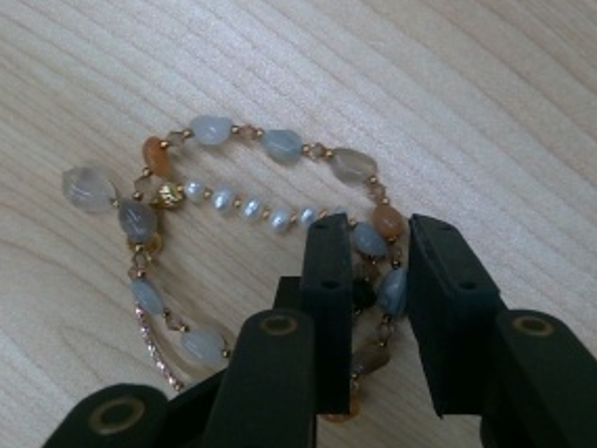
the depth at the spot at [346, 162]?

about 4.4 inches

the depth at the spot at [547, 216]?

about 4.2 inches

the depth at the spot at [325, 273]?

about 2.9 inches

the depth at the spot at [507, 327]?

about 2.5 inches

